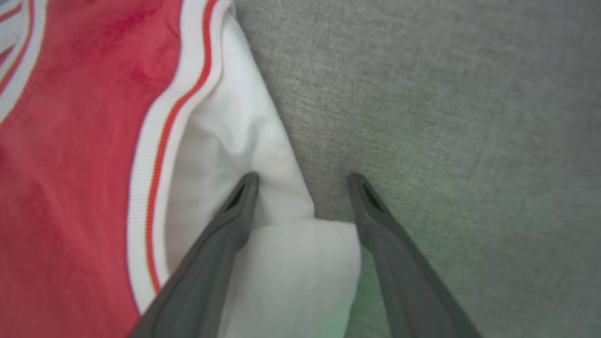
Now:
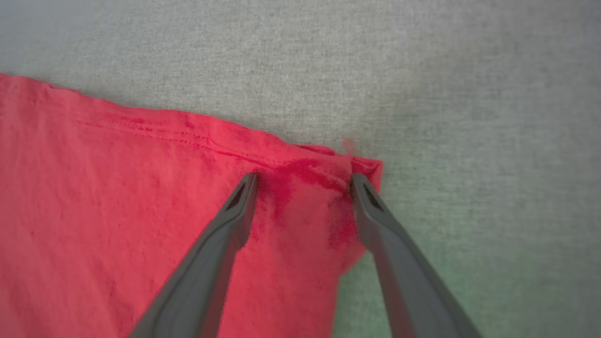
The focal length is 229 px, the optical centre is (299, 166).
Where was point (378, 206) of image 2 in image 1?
on the gripper
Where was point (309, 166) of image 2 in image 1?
moved
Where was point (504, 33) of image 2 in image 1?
out of view
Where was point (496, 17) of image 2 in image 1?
out of view
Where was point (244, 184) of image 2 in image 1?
on the gripper
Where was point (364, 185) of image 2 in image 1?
on the gripper
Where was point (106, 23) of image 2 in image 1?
out of view
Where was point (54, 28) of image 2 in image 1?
out of view
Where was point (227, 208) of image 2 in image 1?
on the gripper
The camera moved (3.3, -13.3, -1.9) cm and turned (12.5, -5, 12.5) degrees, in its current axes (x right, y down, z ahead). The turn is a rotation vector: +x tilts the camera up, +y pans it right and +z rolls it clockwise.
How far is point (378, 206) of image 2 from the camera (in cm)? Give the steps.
Same point in image 1: it moves with the camera, so can't triangulate
Depth by eye ≈ 8.8 cm
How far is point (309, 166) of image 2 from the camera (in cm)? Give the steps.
Same point in image 1: it moved, so can't triangulate
Depth by eye ≈ 11.1 cm
